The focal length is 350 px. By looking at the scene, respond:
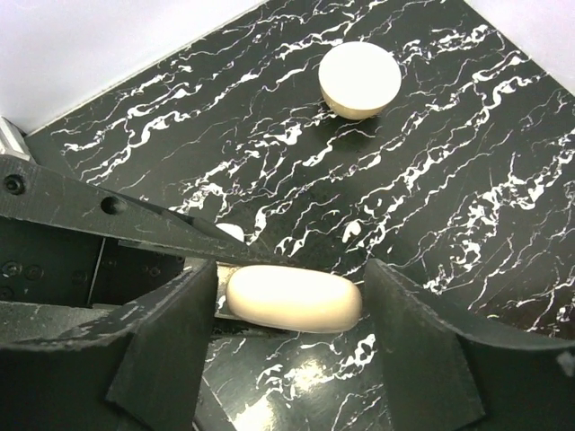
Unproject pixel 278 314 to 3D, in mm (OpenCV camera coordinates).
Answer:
(-4, 35, 128)

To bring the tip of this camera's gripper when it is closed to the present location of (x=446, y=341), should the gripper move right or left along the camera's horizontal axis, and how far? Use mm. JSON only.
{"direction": "right", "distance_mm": 32}

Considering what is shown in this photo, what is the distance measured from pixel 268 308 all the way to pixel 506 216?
48.8 cm

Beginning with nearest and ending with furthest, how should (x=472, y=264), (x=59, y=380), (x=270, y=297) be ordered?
(x=59, y=380) → (x=270, y=297) → (x=472, y=264)

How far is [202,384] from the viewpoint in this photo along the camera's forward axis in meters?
0.43

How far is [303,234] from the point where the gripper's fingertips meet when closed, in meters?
0.34

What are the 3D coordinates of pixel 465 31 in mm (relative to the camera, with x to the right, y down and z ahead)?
(300, -322, 598)

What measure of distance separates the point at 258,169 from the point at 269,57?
0.20m

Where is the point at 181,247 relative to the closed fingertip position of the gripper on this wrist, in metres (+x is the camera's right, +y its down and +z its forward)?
(-0.044, -0.008, -0.003)

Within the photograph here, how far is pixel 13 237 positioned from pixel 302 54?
1.764ft

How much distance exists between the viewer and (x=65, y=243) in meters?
0.15

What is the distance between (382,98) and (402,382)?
457 mm

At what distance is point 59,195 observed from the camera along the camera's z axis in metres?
0.14

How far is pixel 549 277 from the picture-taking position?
0.47 meters

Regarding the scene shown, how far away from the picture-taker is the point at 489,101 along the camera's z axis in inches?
21.89

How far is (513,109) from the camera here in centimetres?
55.2

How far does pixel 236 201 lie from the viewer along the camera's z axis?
49.8cm

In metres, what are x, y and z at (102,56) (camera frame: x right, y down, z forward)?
(-0.295, -0.256, 0.546)

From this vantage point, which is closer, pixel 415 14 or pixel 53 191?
pixel 53 191

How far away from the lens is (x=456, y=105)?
553mm

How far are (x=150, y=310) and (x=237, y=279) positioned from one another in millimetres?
46

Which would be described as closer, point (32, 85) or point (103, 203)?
point (103, 203)

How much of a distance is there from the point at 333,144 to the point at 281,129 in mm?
82

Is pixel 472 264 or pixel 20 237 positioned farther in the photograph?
pixel 472 264

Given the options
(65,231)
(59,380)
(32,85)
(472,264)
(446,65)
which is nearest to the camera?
(59,380)

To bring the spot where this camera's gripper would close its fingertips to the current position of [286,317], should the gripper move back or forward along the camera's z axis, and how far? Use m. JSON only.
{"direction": "back", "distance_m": 0.020}

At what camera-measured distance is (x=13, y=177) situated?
0.13m
